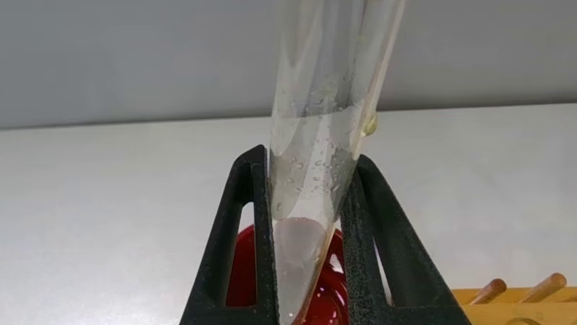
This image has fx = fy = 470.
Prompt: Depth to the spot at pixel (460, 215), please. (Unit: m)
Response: 0.349 meters

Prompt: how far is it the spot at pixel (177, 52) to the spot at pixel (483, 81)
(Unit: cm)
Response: 23.8 centimeters

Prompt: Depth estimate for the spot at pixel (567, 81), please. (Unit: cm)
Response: 38.2 centimeters

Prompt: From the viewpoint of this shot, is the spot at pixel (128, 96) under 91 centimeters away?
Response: yes

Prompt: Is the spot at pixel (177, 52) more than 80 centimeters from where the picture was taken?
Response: no

